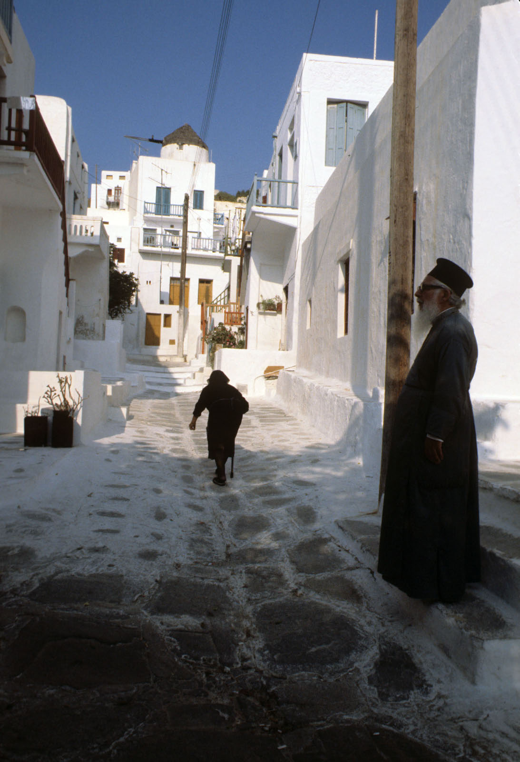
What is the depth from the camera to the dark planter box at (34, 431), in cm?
710.9
